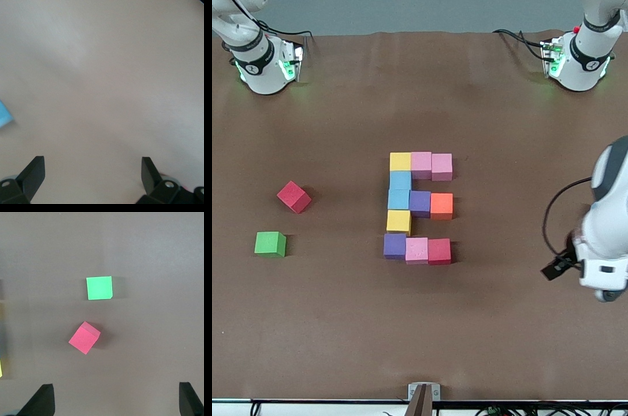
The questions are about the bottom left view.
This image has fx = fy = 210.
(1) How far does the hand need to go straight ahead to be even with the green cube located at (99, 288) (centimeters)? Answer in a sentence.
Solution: Looking down the gripper's axis, the fingertips are behind the green cube located at (99, 288) by 41.4 centimeters.
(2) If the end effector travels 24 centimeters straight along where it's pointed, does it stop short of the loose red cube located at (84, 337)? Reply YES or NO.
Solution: YES.
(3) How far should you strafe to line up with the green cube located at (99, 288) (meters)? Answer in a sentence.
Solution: The arm's lateral step to align the jaws with the green cube located at (99, 288) is 0.068 meters to the left.
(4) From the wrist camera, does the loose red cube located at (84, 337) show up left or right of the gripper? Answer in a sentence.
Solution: Aligning the TCP with the loose red cube located at (84, 337) requires a shift to the left.
